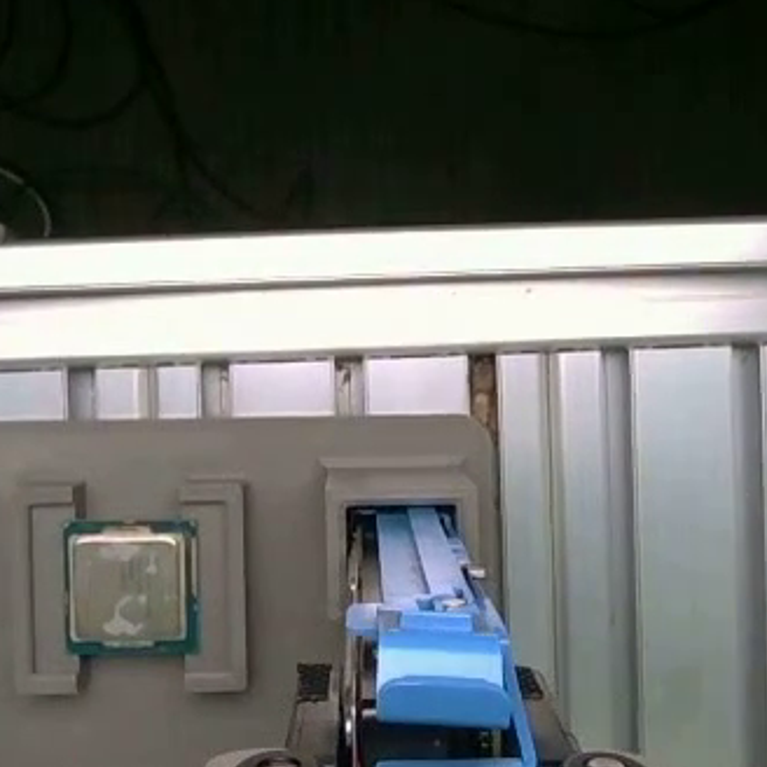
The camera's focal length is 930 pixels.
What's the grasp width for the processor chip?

roughly 0.036m

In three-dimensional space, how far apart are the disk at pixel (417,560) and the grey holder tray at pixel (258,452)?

roughly 0.090m

